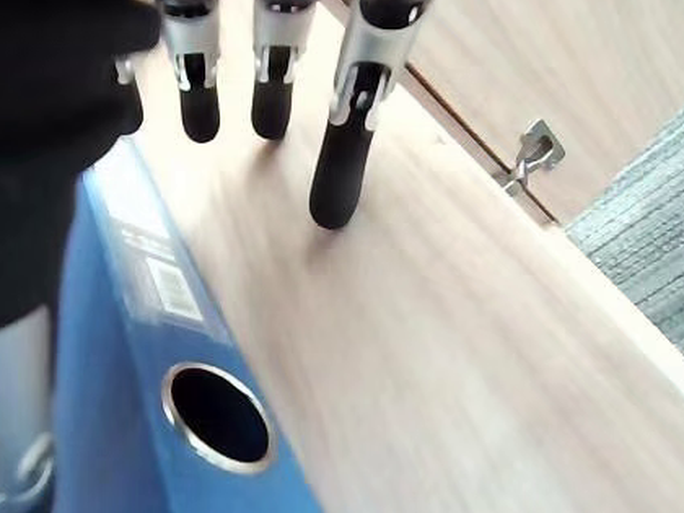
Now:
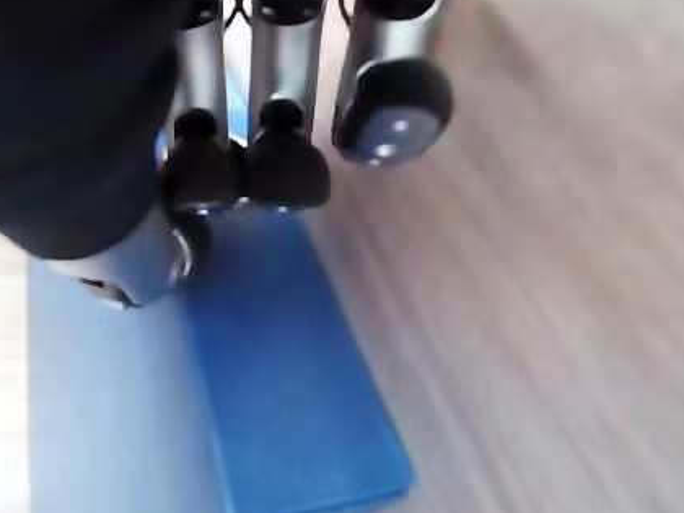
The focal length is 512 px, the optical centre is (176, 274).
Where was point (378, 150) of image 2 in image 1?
moved
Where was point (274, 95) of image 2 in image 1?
moved
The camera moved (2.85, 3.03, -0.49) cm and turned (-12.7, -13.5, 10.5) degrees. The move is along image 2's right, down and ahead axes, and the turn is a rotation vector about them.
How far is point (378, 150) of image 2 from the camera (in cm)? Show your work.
Match in image 1: it moved, so can't triangulate
Estimated depth ~ 11.7 cm
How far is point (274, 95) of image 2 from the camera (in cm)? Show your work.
Match in image 1: it moved, so can't triangulate
Estimated depth ~ 13.4 cm
